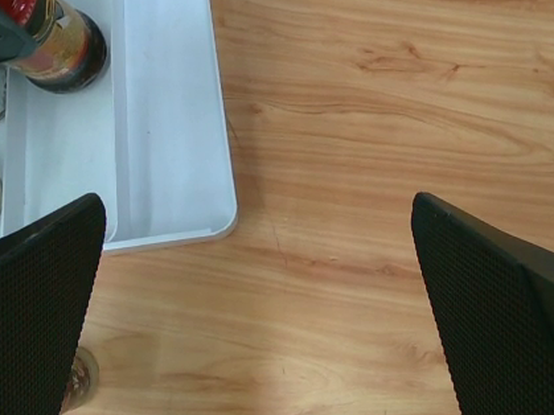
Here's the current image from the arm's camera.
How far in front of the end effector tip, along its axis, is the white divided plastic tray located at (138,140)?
The white divided plastic tray located at (138,140) is 179 millimetres ahead.
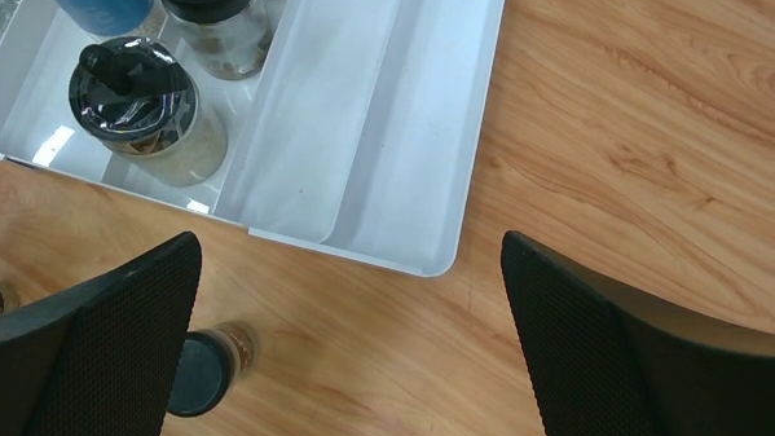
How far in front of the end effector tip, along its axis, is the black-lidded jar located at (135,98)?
The black-lidded jar located at (135,98) is 123 millimetres ahead.
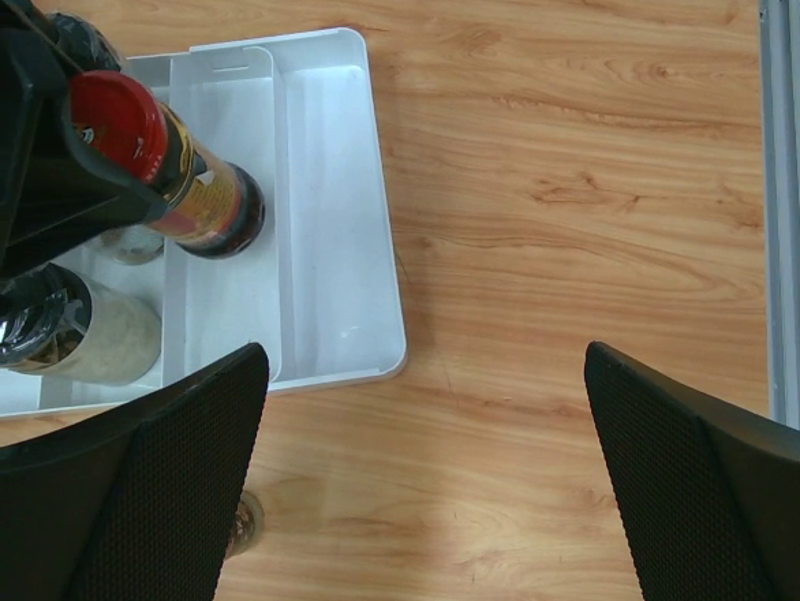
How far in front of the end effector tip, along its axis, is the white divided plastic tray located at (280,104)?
The white divided plastic tray located at (280,104) is 306 millimetres ahead.
